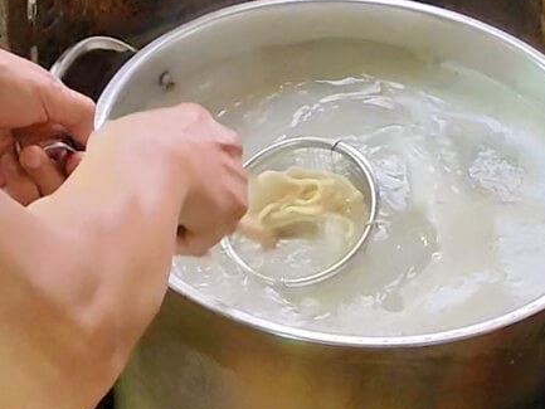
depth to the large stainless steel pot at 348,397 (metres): 1.43
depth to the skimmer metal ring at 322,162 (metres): 1.64
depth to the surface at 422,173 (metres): 1.64
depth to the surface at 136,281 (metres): 1.21
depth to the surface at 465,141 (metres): 1.67
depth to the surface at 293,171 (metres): 1.61
